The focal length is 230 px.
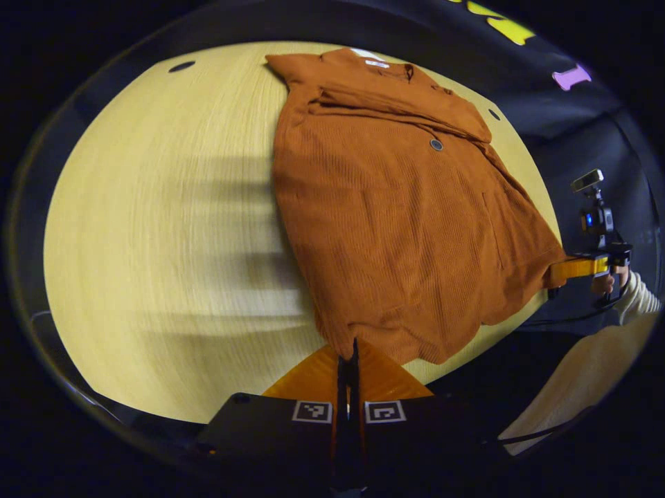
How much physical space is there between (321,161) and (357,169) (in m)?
0.039

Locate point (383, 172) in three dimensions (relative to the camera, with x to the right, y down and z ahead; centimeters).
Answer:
(5.5, -9.7, 22.8)

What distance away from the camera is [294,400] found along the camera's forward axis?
0.216 feet

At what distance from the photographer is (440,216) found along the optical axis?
24.0 centimetres

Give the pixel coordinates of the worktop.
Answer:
[173, 242]

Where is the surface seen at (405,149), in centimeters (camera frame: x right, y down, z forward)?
(9.0, -14.4, 24.5)

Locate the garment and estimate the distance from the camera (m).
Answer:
[395,207], 0.225 m

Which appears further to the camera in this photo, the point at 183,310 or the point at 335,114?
the point at 335,114

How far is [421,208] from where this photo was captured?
23.2 cm

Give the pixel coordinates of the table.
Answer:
[138,228]

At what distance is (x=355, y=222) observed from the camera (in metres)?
0.207

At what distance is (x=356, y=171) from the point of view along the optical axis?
0.216m

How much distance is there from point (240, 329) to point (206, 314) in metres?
0.036

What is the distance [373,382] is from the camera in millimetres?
86

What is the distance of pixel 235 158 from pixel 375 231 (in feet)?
0.552

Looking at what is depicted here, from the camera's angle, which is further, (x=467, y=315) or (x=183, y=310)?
(x=467, y=315)

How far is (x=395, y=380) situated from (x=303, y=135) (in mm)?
251

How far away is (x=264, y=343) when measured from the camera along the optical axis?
0.599 feet

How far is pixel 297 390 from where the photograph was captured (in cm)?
7.9
